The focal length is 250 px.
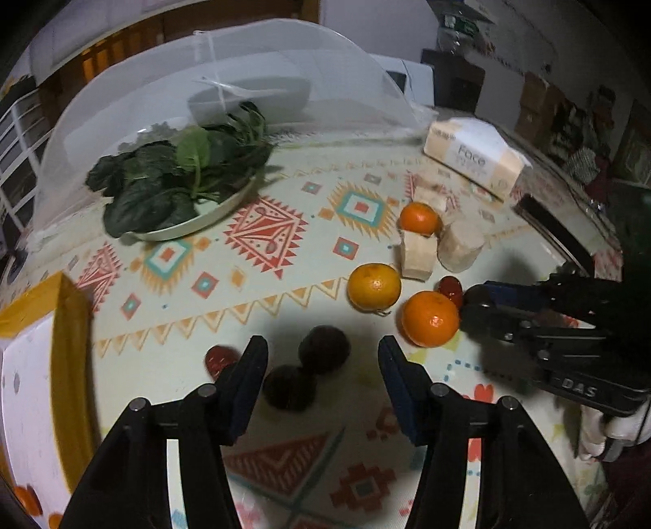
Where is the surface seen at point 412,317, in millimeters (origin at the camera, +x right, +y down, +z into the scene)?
(52, 24, 139)

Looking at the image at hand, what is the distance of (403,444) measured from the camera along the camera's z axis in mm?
115

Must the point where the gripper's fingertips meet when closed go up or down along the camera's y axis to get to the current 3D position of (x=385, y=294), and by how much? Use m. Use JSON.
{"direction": "up", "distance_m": 0.023}

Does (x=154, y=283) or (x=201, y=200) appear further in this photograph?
(x=201, y=200)

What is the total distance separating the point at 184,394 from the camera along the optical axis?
126mm

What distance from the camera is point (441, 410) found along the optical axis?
0.064m

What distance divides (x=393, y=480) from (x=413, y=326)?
94 mm

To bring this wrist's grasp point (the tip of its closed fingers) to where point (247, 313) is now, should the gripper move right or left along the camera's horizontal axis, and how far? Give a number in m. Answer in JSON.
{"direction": "left", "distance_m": 0.051}

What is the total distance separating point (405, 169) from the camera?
0.286 m

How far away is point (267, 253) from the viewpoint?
19.5cm

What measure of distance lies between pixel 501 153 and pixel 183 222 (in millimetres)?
374

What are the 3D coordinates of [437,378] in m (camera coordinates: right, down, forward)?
(0.073, 0.066, 0.139)

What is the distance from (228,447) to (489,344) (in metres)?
0.189

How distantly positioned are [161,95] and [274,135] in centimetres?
23.7

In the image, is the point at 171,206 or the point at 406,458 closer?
the point at 406,458

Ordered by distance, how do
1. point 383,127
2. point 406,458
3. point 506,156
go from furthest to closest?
1. point 383,127
2. point 506,156
3. point 406,458

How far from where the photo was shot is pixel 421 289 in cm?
18.0

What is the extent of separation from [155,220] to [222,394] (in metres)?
0.172

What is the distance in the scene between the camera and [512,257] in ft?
0.677

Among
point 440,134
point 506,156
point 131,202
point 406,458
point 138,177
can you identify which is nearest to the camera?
point 406,458

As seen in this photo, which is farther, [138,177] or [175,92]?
[175,92]

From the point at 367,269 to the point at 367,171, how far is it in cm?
17.9

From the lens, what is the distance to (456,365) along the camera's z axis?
0.144 m

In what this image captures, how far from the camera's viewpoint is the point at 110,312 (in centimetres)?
15.3

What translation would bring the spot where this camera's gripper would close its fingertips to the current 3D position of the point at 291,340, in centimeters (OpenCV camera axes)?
(-2.0, 0.6, 2.3)

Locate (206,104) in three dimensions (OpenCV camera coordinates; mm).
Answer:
(-145, -213, 232)

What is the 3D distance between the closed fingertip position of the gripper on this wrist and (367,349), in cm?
3.7
